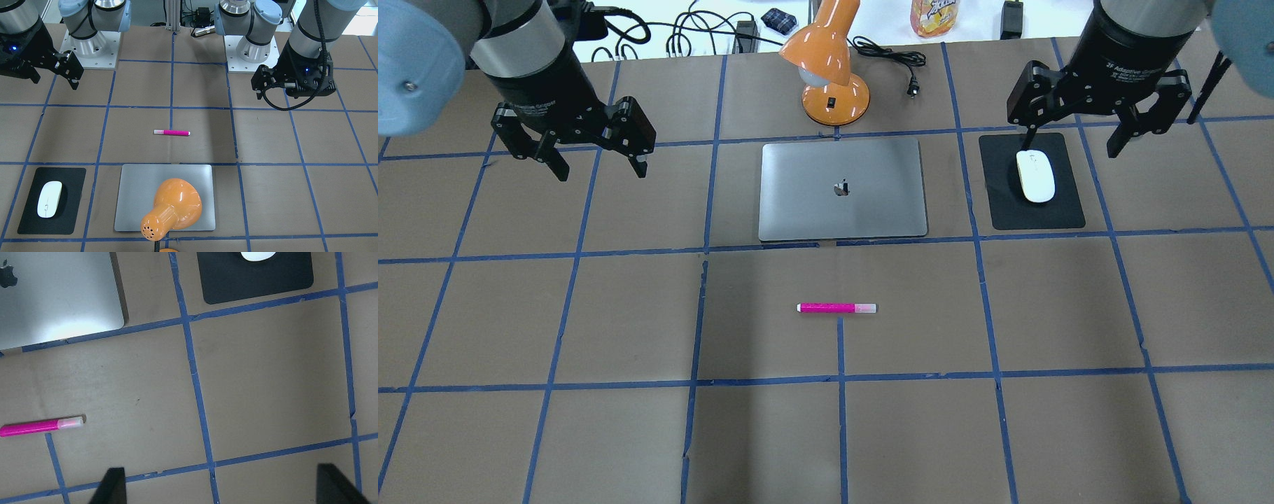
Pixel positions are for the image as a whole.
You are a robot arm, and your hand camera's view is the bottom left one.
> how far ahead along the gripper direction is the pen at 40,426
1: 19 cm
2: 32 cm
2
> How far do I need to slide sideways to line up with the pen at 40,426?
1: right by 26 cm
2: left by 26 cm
2
